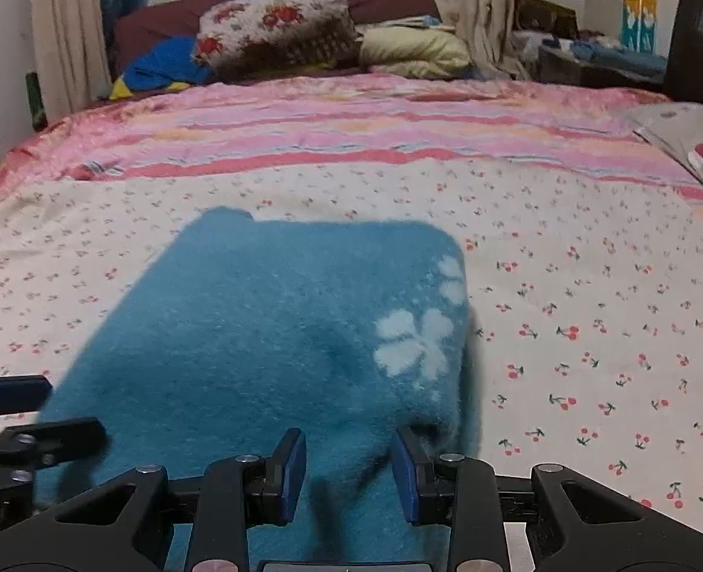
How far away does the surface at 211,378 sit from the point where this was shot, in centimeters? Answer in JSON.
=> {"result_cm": 19.4}
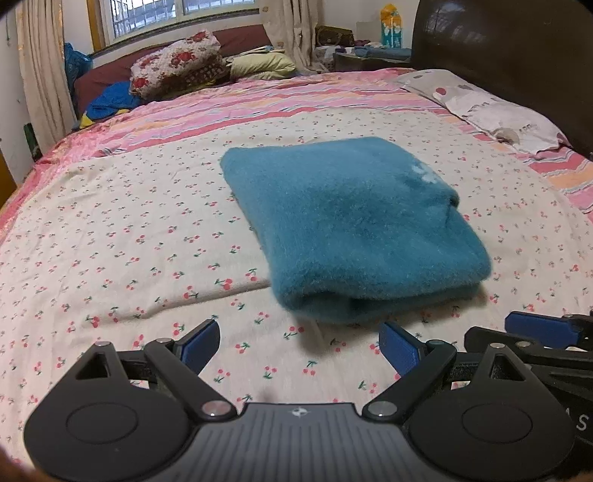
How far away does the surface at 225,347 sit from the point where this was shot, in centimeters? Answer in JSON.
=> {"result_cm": 23.0}
